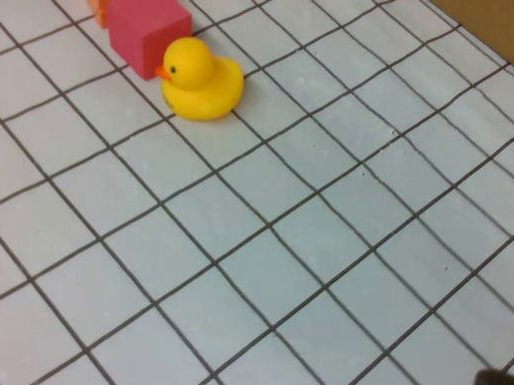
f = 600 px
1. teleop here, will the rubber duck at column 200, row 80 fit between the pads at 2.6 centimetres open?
no
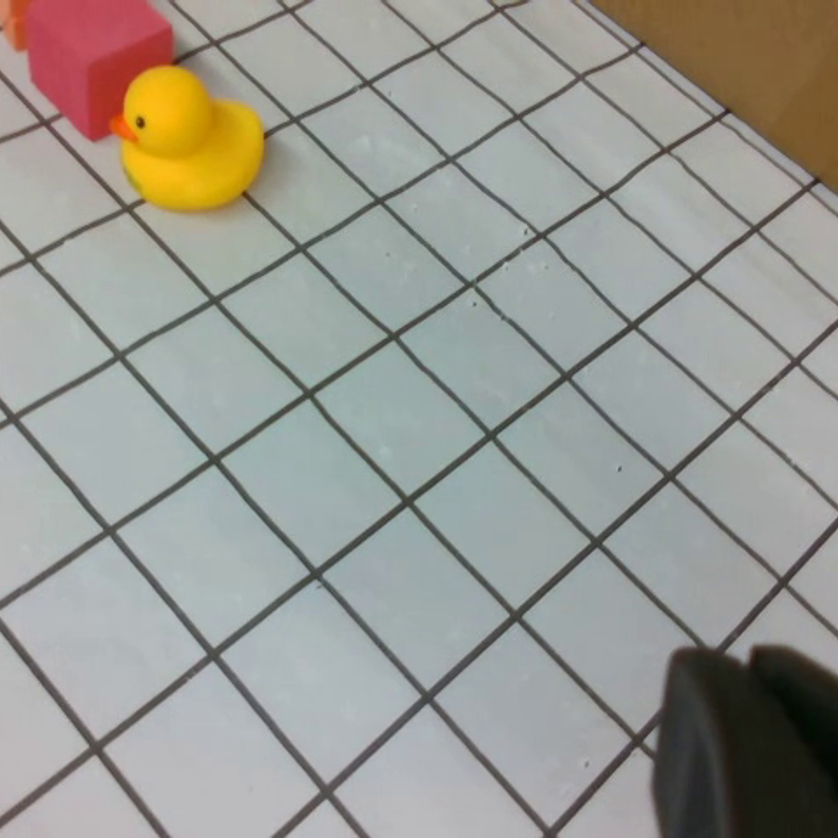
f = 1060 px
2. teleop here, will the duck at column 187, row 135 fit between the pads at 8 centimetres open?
yes
